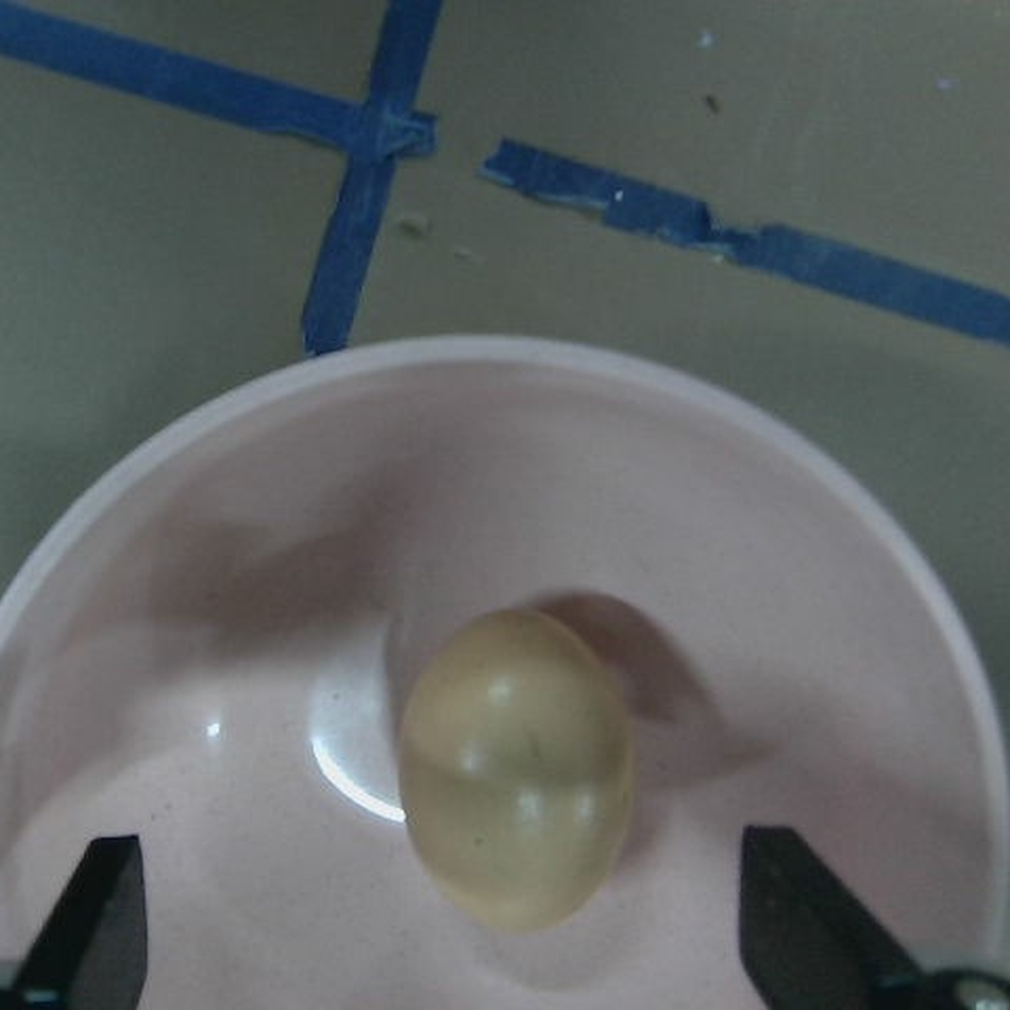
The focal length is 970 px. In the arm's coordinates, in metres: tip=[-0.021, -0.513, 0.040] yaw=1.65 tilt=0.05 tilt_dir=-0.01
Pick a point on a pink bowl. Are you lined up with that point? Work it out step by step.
Pink bowl: at (99, 632)
Going straight down, the gripper lands at: (431, 836)
Offset right in the picture: about -0.054 m
Offset up in the picture: about 0.037 m
Picture right, in the arm's axes = (cos(yaw), sin(yaw)) = (cos(1.65), sin(1.65)) = (-0.079, 0.997)
Picture up, in the arm's axes = (-sin(yaw), cos(yaw)) = (-0.997, -0.079)
Move = offset right * picture right + offset up * picture up = -0.054 * (-0.079, 0.997) + 0.037 * (-0.997, -0.079) = (-0.033, -0.057) m
Target = tip + move = (-0.021, -0.513) + (-0.033, -0.057) = (-0.054, -0.570) m
Distance to move = sqrt((-0.033)^2 + (-0.057)^2) = 0.066 m
Lined up (within 0.02 m)? 0.066 >= 0.02, so no
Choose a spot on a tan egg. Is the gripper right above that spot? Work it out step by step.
Tan egg: at (514, 760)
Going straight down, the gripper lands at: (431, 836)
Offset right in the picture: about 0.014 m
Offset up in the picture: about 0.015 m
Picture right, in the arm's axes = (cos(yaw), sin(yaw)) = (cos(1.65), sin(1.65)) = (-0.079, 0.997)
Picture up, in the arm's axes = (-sin(yaw), cos(yaw)) = (-0.997, -0.079)
Move = offset right * picture right + offset up * picture up = 0.014 * (-0.079, 0.997) + 0.015 * (-0.997, -0.079) = (-0.016, 0.013) m
Target = tip + move = (-0.021, -0.513) + (-0.016, 0.013) = (-0.037, -0.500) m
Distance to move = sqrt((-0.016)^2 + 0.013^2) = 0.021 m
Lined up (within 0.02 m)? 0.021 >= 0.02, so no
